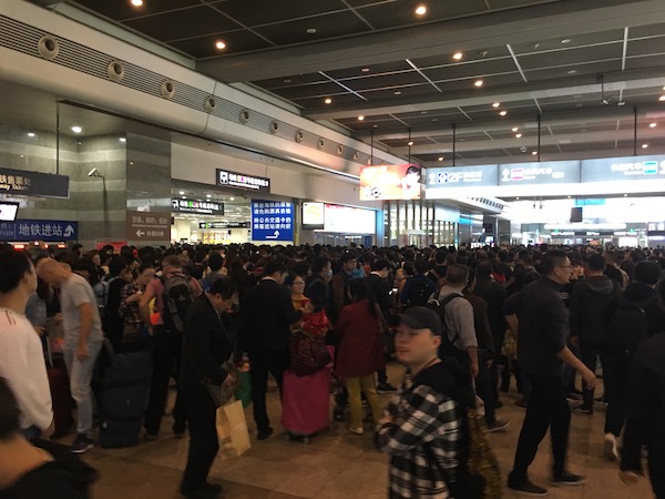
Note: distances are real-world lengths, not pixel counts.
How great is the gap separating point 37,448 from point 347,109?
13683mm

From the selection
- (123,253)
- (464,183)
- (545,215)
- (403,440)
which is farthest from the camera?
(545,215)

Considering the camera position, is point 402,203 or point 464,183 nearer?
point 464,183

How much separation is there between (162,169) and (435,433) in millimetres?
11229

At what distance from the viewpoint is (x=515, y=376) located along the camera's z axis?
6.91 metres

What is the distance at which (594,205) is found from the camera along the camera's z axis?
37.1 metres

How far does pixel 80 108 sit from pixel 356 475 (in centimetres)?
792

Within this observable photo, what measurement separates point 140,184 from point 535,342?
32.2ft

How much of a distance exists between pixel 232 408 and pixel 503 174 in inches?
493

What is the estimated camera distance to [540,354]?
385 cm

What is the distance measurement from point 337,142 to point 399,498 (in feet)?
50.0

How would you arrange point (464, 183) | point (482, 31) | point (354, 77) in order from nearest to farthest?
point (482, 31) < point (354, 77) < point (464, 183)

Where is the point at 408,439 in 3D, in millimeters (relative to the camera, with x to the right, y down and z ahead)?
(305, 764, 2125)

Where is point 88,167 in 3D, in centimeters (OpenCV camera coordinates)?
(-545, -182, 1180)

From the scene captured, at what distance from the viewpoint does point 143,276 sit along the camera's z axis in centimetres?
582

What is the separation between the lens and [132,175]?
11430 mm

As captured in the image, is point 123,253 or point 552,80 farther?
point 552,80

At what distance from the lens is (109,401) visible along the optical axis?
473 centimetres

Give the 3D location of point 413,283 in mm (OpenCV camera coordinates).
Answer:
(980, 407, 6363)

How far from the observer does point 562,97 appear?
13109mm

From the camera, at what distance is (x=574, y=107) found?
14.3 meters

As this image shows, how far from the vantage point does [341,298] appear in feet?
21.3

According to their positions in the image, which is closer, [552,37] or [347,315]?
[347,315]
